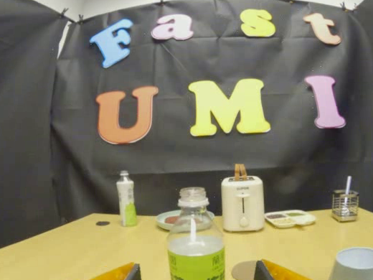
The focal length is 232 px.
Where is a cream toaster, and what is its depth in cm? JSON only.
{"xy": [242, 202], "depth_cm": 64.3}
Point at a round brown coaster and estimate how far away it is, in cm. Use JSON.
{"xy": [244, 271], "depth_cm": 39.4}
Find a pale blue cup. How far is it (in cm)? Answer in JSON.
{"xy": [359, 274], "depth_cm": 19.2}
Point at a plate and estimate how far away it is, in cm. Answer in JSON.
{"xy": [163, 224], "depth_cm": 72.4}
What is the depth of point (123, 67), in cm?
101.9
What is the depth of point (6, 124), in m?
0.733
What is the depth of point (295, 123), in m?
0.895
